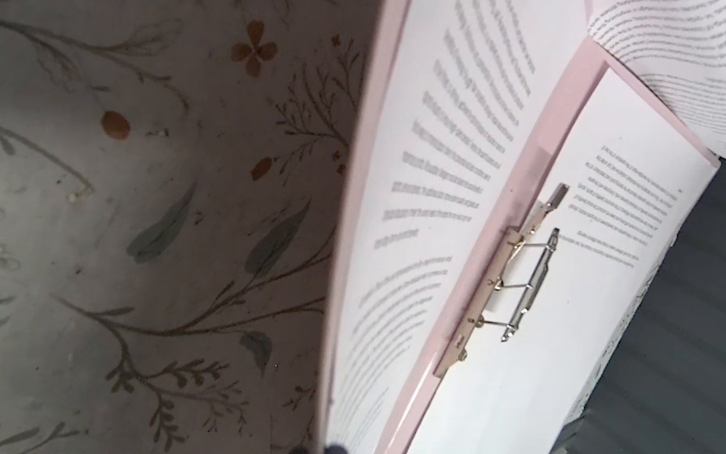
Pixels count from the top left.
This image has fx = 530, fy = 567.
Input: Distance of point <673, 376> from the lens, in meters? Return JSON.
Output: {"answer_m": 0.797}
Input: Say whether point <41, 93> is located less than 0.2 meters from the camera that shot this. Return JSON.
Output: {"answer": true}
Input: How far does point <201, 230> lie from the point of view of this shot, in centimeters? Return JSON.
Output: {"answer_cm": 15.6}
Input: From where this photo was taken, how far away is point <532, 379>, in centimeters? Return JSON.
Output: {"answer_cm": 39.6}
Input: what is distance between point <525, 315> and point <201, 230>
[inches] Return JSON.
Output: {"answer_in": 8.5}
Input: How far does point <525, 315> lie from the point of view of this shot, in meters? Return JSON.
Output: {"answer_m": 0.315}
